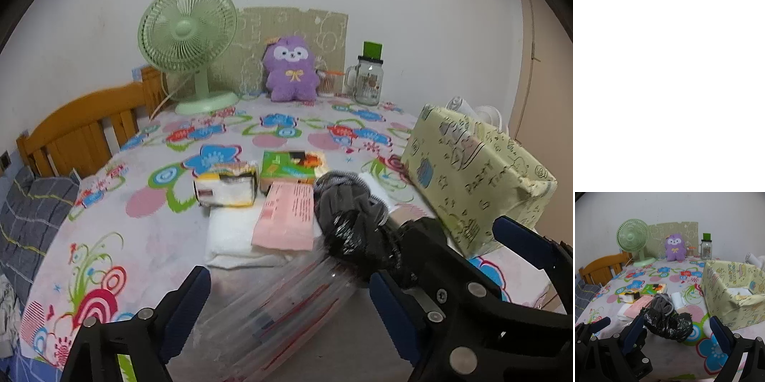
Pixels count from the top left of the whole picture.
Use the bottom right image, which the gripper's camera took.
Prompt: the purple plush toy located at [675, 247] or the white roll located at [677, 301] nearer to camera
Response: the white roll

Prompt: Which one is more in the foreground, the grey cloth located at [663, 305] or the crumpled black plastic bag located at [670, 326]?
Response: the crumpled black plastic bag

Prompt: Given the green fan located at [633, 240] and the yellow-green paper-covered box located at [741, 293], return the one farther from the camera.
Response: the green fan

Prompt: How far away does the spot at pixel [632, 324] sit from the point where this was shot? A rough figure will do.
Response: about 9 centimeters

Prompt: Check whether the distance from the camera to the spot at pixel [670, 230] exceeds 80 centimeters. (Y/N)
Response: N

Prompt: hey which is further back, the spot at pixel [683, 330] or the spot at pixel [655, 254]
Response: the spot at pixel [655, 254]

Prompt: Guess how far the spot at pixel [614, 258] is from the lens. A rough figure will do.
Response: about 70 centimeters

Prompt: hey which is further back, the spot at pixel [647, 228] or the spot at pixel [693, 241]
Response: the spot at pixel [693, 241]

